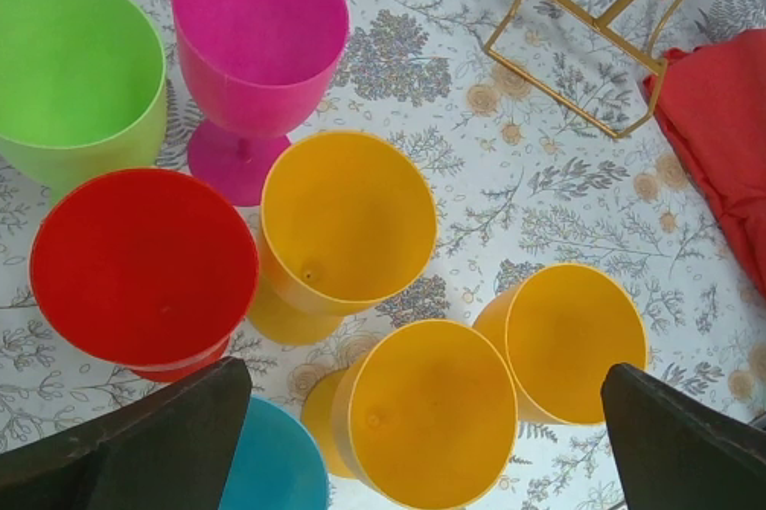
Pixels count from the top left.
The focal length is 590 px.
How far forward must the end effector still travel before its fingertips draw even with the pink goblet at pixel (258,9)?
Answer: approx. 0.249 metres
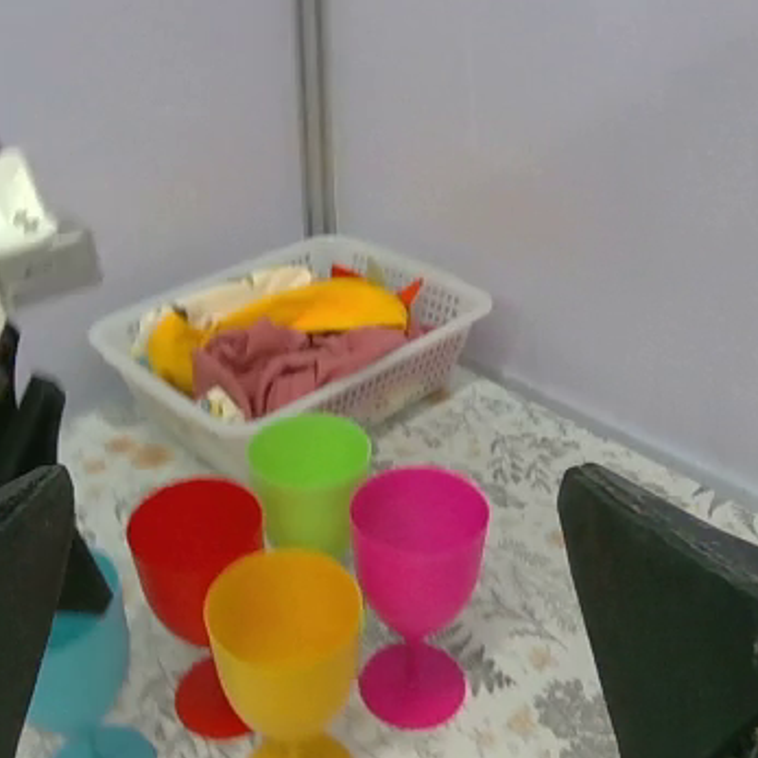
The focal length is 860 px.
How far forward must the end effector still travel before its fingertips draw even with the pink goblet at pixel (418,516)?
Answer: approx. 0.209 metres
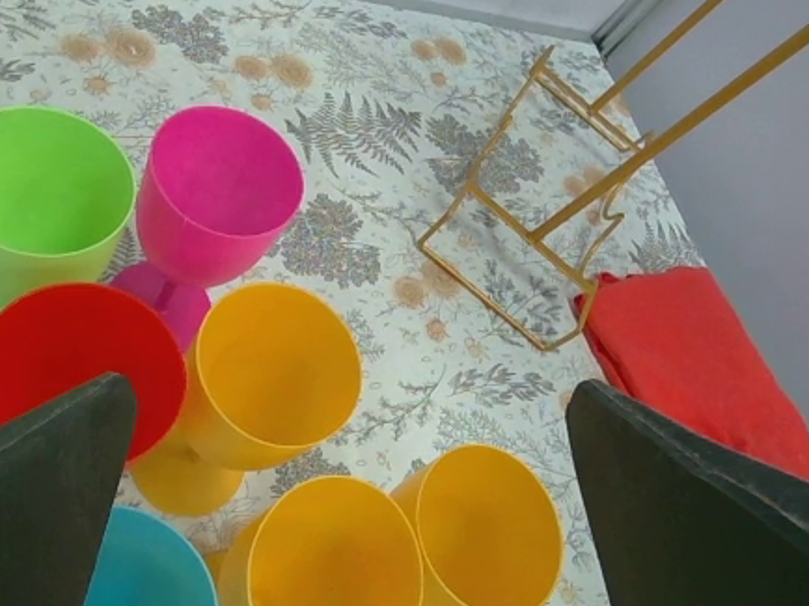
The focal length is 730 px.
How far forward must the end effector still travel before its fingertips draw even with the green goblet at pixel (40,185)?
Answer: approx. 0.212 metres
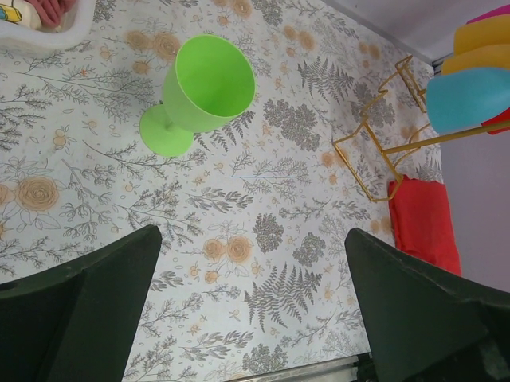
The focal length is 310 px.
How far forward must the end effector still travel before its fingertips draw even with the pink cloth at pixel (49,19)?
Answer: approx. 0.244 metres
